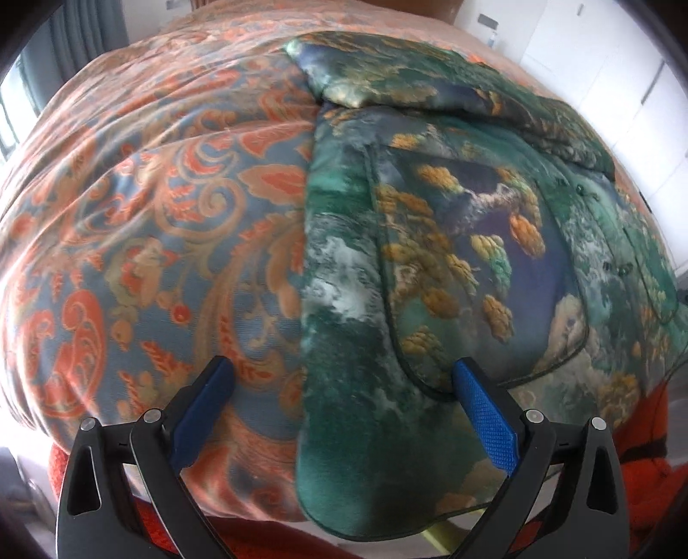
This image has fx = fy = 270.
Please tell me whether the green printed garment seen at x=452, y=241 or the bedspread seen at x=151, y=207 is farther from the camera.
Answer: The bedspread.
Estimate the camera's range to the surface at x=354, y=356. Use centimeters. Round it.
Answer: Roughly 9 centimetres.
Can you tell how far the surface at x=207, y=197 is from the camera, in centimeters? Round it.
Answer: Roughly 14 centimetres.
